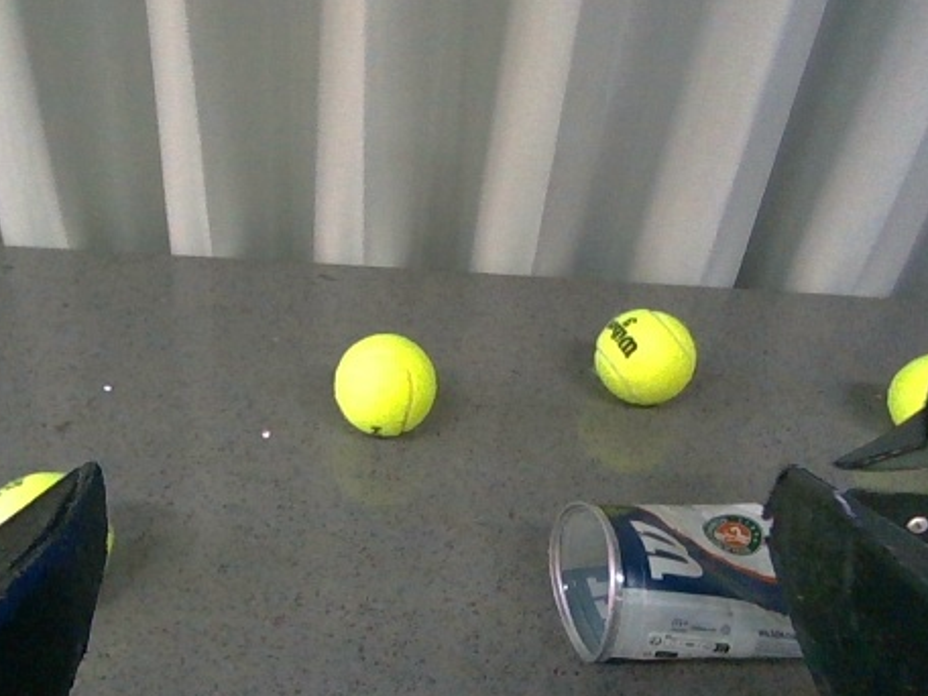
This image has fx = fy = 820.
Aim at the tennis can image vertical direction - Down.
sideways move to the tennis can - Right: 0.135 m.
